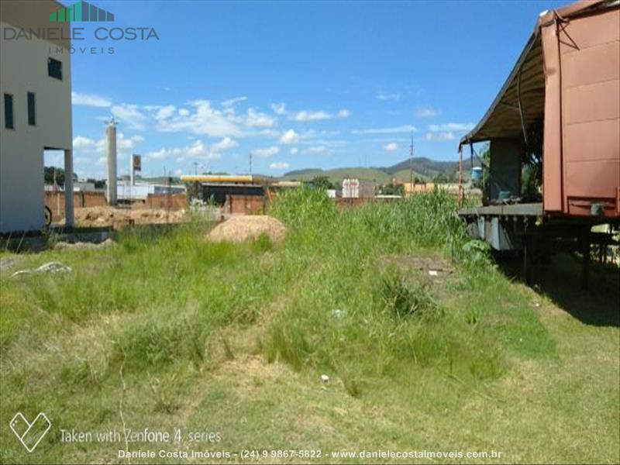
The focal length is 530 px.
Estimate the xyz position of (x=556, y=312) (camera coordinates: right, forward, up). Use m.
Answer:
(3.42, 7.36, -1.11)

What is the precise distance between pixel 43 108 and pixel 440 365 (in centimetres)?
1963

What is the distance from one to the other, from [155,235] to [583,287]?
841 cm

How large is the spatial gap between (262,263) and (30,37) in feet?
52.2

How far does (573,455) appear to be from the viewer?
3.55 m

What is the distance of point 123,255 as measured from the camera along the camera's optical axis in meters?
10.3

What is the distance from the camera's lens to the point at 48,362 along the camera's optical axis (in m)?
4.73

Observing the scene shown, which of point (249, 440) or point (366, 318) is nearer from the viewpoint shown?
point (249, 440)

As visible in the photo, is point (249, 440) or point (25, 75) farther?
point (25, 75)

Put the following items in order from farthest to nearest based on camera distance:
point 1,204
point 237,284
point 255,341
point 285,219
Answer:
1. point 1,204
2. point 285,219
3. point 237,284
4. point 255,341

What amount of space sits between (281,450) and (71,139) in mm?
21445

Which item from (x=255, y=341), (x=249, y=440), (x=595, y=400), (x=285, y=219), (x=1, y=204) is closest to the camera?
(x=249, y=440)

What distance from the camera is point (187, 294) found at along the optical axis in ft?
21.7

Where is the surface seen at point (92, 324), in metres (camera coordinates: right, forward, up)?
(-2.40, 5.87, -1.02)

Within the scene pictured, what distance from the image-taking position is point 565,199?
6.32 meters

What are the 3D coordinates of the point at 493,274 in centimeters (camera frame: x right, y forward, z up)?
(310, 899, -72)

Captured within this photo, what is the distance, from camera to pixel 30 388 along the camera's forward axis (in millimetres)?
4352

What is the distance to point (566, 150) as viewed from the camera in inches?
247

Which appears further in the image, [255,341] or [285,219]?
[285,219]

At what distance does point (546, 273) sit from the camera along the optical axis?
9.81m

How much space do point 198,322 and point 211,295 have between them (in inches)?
46.4

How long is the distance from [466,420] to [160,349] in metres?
2.68

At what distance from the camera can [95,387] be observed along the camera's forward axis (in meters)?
4.34
